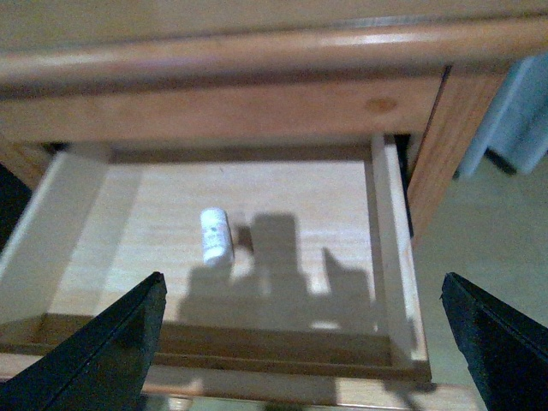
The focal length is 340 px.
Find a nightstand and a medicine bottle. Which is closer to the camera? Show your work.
Nightstand: pixel (258, 103), depth ≈ 23.8 cm
Medicine bottle: pixel (216, 237), depth ≈ 32.0 cm
Comparison: 23.8 < 32.0
Closer to the camera: nightstand
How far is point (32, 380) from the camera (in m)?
0.062
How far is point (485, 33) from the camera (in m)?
0.182
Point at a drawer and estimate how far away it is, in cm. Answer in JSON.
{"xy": [390, 258], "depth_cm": 28.6}
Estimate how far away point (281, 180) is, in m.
0.397
